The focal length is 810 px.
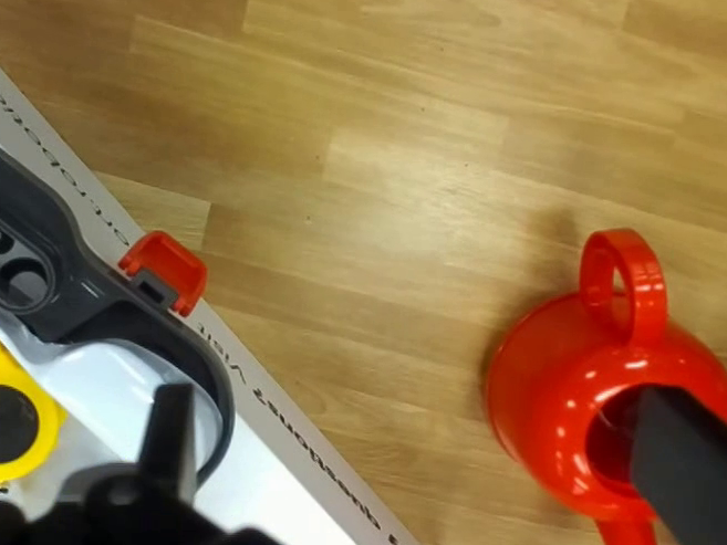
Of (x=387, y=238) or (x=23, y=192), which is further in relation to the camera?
(x=387, y=238)

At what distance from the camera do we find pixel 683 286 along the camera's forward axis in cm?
46.1

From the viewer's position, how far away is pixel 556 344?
1.328 feet

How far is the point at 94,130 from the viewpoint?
41.1cm

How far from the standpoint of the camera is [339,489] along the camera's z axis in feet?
1.282

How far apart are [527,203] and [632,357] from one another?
0.103 meters

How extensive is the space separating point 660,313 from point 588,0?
0.536ft

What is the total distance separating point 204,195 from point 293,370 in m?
0.108

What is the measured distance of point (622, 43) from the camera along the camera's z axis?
1.418ft

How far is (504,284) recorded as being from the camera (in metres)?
0.450

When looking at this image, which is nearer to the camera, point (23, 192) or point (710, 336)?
point (23, 192)

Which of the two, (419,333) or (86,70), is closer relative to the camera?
(86,70)

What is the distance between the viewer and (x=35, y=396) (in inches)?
10.93

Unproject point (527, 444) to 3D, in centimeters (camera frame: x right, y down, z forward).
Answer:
(7.9, 8.5, 40.5)

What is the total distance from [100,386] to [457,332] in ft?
0.751

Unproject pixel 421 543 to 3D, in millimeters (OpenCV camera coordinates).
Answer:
(33, 159, 475)

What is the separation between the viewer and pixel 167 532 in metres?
0.102
